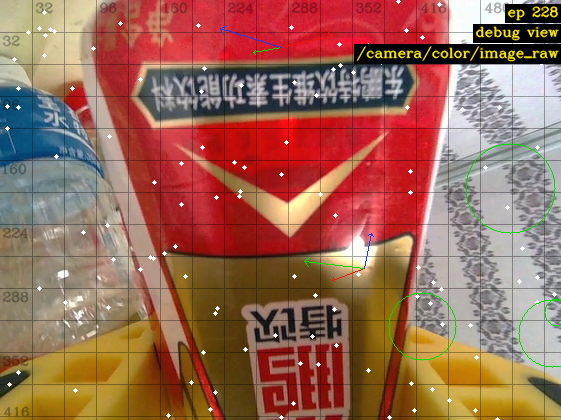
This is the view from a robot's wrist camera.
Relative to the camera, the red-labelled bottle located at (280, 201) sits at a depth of two inches.
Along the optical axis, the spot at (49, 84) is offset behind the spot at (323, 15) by seven inches.
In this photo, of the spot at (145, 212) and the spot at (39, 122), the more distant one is the spot at (39, 122).
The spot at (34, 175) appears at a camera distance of six inches.
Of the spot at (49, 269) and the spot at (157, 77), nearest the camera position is the spot at (157, 77).
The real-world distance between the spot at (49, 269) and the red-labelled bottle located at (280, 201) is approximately five inches.
